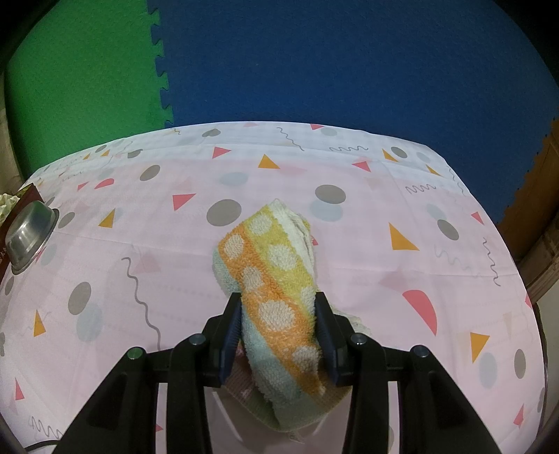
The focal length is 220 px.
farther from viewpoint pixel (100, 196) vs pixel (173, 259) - pixel (100, 196)
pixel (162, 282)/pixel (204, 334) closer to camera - pixel (204, 334)
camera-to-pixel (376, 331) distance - 11.5 cm
